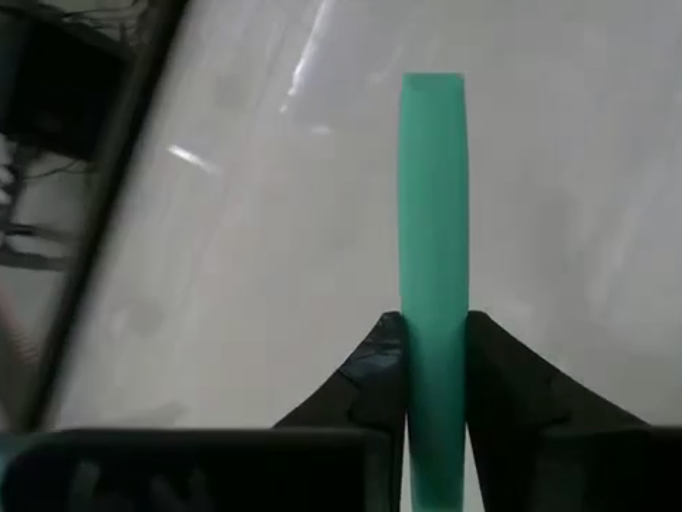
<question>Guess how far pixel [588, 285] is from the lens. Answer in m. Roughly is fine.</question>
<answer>About 0.14m.</answer>
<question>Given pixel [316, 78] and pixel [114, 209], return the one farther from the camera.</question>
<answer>Pixel [114, 209].</answer>
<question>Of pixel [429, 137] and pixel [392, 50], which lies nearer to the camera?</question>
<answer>Pixel [429, 137].</answer>
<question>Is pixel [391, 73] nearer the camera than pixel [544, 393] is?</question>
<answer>Nope.</answer>
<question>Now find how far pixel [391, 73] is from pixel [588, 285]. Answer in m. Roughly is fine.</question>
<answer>About 0.13m.</answer>
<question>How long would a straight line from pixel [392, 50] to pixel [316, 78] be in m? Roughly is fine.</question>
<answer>About 0.05m.</answer>
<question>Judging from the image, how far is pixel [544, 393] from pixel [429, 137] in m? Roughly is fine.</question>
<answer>About 0.05m.</answer>
